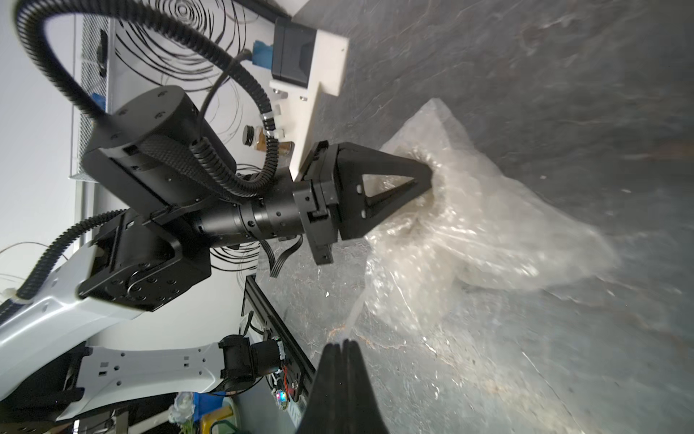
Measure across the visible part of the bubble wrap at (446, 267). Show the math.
Actual span ≈ 12.2 cm
Endpoints: (396, 328), (518, 181)
Span in the image = √((518 − 396)² + (328 − 181)²) = 191 px
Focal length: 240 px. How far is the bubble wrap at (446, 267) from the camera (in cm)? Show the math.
Distance from the camera = focal length × actual span / span in the image = 240 × 12.2 / 191 = 15.3 cm
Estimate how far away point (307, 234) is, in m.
0.170
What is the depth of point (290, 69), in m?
0.147
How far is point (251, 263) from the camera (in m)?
0.791
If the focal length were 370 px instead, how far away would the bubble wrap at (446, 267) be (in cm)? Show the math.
Distance from the camera = focal length × actual span / span in the image = 370 × 12.2 / 191 = 23.6 cm
